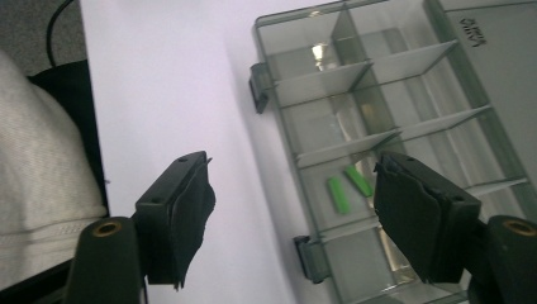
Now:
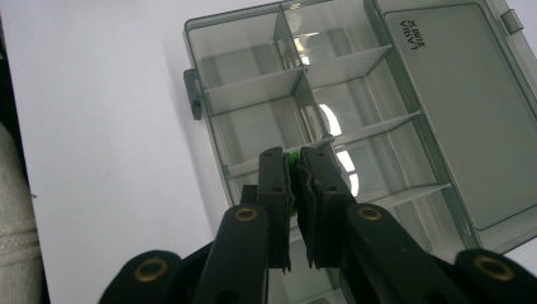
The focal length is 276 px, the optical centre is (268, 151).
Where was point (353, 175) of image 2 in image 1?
hidden
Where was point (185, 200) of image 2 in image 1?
[247, 191]
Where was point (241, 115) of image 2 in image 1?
[300, 111]
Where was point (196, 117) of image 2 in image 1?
[259, 111]
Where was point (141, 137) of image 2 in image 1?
[205, 129]
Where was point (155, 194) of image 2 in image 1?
[218, 184]
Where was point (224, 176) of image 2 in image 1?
[295, 165]
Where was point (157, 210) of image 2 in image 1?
[220, 200]
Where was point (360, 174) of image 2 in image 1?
hidden
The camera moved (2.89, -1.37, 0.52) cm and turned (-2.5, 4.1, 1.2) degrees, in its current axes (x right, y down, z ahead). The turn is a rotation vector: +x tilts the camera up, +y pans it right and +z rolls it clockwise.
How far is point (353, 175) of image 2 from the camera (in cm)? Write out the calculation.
Match in image 1: hidden, so can't triangulate
Depth by eye ≈ 20.5 cm
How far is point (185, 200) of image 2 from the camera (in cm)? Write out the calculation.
Match in image 1: (247, 191)
Lens distortion: small
With the camera's turn undone = (247, 191) rotated by (2.5, -4.1, -1.2) degrees = (228, 180)
Shift in x = 228 - 185 = 43 px
Pixels from centre = 228 - 268 = -40 px
Depth = (focal length · move right - pixels from centre · move ahead) / shift = (276 · 2.89 - (-40) · 0.52) / 43 = (797.64 - (-20.8)) / 43 = 818.44 / 43 = 19.0 cm
